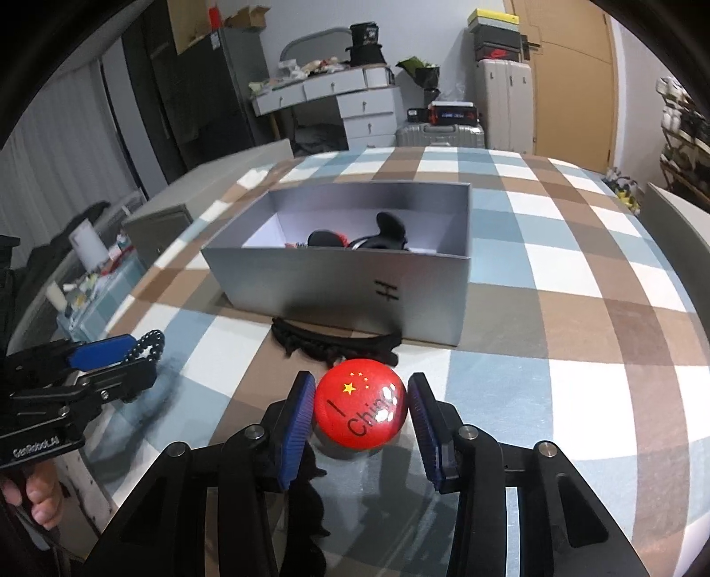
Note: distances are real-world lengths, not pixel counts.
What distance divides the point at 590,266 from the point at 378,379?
0.221m

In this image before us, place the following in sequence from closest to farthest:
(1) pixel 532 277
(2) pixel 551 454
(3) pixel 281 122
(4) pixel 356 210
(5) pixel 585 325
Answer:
(2) pixel 551 454
(5) pixel 585 325
(1) pixel 532 277
(4) pixel 356 210
(3) pixel 281 122

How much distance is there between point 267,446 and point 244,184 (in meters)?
0.548

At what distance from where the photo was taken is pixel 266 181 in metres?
0.483

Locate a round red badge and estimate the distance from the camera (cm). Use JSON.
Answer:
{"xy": [360, 413], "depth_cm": 10.8}

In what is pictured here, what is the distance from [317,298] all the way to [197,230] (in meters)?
0.345

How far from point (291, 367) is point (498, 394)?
0.126 metres

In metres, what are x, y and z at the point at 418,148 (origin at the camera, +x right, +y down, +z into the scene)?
(0.112, -0.325, 0.479)

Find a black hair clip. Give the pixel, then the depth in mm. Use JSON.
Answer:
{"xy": [333, 344], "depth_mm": 162}

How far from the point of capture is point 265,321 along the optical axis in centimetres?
20.2

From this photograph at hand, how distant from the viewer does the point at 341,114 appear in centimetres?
138.2

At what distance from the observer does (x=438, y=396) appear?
138 millimetres

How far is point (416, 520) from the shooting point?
0.312 ft

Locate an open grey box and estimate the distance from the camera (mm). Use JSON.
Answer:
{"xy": [337, 289], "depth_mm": 155}

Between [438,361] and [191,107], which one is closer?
[438,361]

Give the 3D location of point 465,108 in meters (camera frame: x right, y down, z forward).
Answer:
(0.506, -0.989, 1.022)

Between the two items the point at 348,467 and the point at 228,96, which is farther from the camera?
the point at 228,96

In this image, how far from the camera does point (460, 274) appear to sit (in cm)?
12.0

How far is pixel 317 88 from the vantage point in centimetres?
125.6

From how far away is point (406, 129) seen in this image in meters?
1.189
